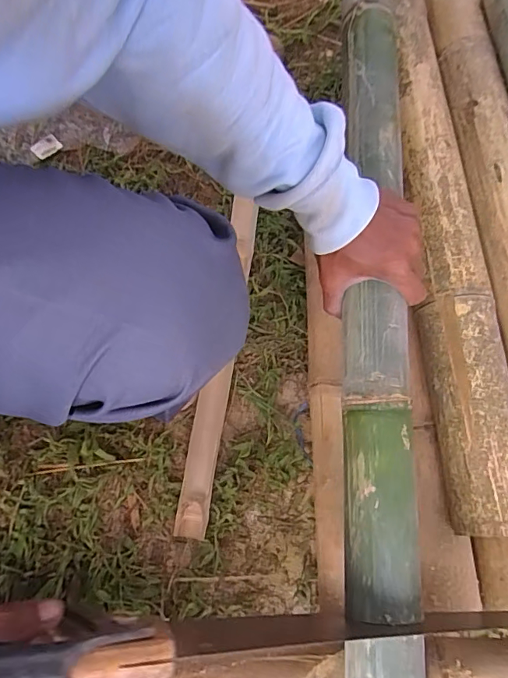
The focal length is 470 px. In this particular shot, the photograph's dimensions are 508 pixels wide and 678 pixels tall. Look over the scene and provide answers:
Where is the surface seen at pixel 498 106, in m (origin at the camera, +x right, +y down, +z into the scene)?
(0.286, -0.272, 0.533)

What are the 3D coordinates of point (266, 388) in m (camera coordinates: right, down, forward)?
(0.016, 0.063, 0.601)

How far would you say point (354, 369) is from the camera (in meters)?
0.403

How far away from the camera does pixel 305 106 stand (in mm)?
351

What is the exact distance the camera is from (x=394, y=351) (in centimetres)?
40.1

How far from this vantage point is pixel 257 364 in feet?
2.000

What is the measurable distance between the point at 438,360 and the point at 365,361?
11.9cm

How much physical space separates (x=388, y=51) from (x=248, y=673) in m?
0.596

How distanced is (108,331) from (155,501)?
411 millimetres

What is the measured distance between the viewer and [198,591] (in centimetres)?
52.9

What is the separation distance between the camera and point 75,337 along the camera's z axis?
22.1 cm

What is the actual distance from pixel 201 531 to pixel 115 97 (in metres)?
0.448

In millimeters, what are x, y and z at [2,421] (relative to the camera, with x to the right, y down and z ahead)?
(-314, 104, 598)

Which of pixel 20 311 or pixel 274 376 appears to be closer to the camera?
pixel 20 311

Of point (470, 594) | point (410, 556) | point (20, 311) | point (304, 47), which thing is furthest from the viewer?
point (304, 47)

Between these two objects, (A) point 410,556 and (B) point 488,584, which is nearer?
(A) point 410,556

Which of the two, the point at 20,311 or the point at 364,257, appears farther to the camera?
the point at 364,257

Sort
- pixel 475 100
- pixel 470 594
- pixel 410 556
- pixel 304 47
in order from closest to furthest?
pixel 410 556, pixel 470 594, pixel 475 100, pixel 304 47

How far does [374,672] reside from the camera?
1.113 ft

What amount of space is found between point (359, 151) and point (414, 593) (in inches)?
15.53

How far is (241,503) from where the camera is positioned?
561mm

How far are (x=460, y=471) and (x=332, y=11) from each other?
2.398 ft

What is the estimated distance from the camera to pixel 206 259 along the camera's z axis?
0.761ft
